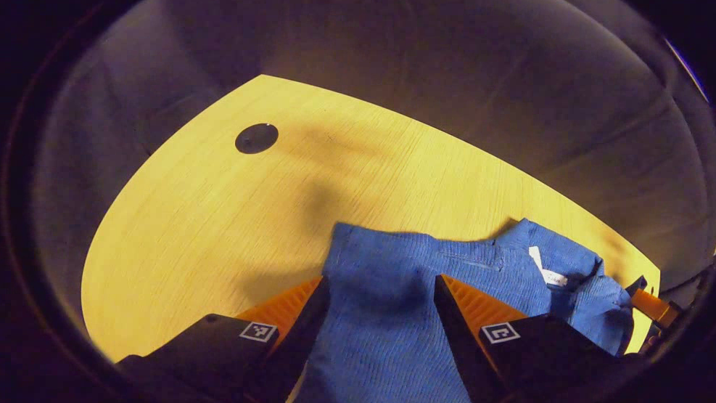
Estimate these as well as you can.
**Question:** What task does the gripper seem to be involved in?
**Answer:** handling or folding clothing

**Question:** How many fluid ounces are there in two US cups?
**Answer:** There are 16 US fluid ounces in two US cups.

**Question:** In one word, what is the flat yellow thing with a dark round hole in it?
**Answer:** table

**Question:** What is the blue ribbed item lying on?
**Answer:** a yellow wooden table

**Question:** Depth estimate for the blue ribbed garment at [382, 362], please.
**Answer:** 5.9 in, roughly.

